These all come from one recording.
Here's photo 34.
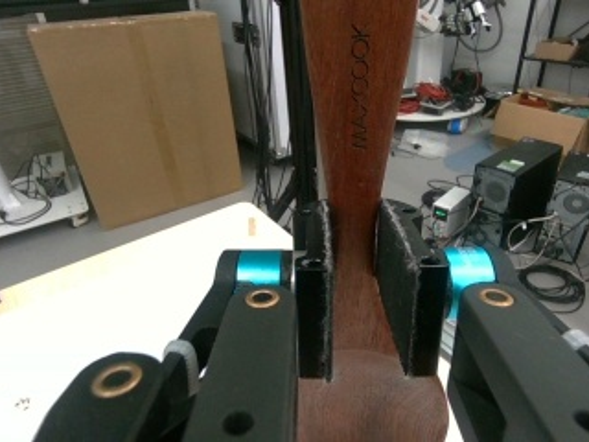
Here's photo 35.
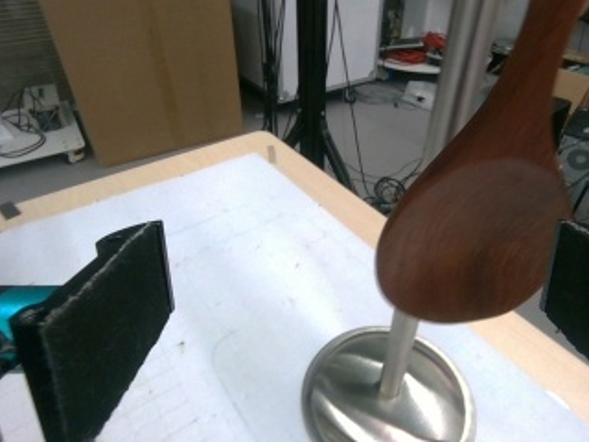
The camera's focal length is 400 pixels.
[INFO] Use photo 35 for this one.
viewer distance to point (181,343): 0.4m
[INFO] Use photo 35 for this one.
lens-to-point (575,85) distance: 2.0m
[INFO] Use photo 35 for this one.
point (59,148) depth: 1.9m
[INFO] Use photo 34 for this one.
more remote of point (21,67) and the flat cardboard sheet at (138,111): point (21,67)
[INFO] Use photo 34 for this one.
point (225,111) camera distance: 2.0m
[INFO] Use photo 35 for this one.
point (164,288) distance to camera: 0.1m
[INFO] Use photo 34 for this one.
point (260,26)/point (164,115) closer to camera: point (260,26)
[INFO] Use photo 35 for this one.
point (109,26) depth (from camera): 1.6m
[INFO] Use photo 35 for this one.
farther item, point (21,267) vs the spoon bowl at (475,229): point (21,267)
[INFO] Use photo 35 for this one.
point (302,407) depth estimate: 0.3m
